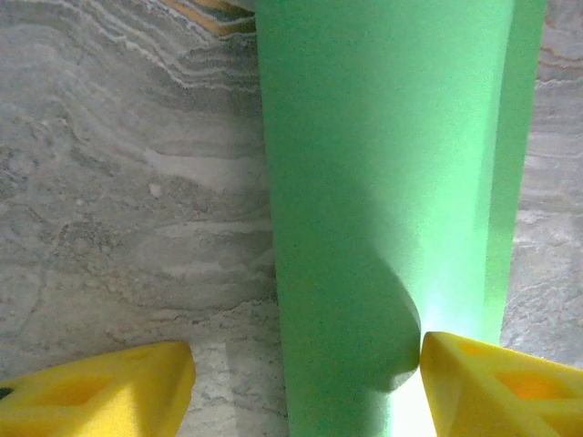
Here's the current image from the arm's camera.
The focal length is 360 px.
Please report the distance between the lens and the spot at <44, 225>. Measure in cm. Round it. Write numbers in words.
Seven centimetres.
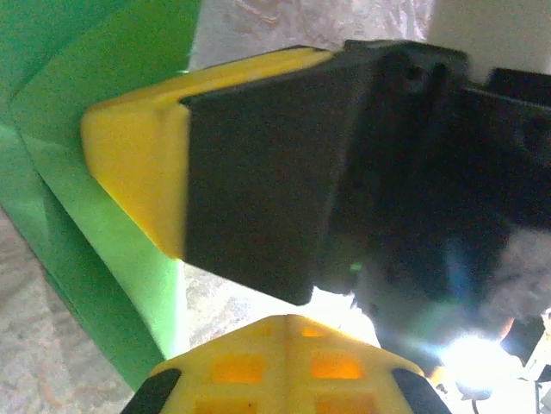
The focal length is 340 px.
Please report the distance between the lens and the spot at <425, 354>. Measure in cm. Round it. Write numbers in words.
Seven centimetres.
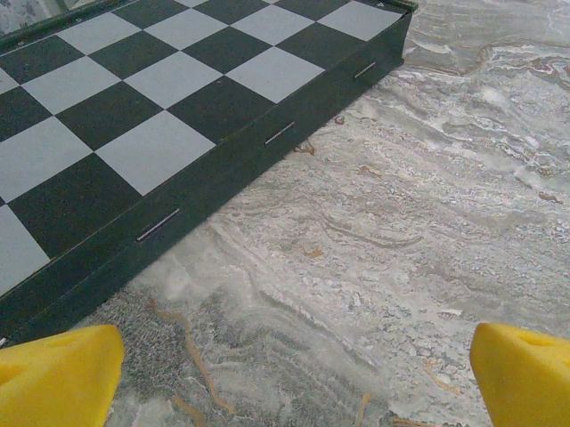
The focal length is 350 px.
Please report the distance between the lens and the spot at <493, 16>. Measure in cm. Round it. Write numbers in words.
Thirty-one centimetres.
